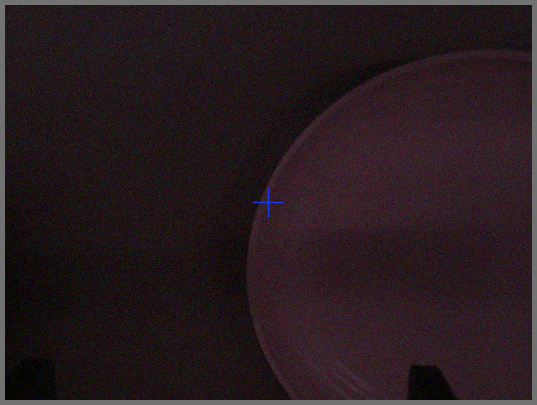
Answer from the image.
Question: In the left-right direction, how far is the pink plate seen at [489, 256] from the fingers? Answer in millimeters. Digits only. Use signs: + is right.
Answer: 113

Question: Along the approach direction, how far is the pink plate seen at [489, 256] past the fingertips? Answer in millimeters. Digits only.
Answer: 118

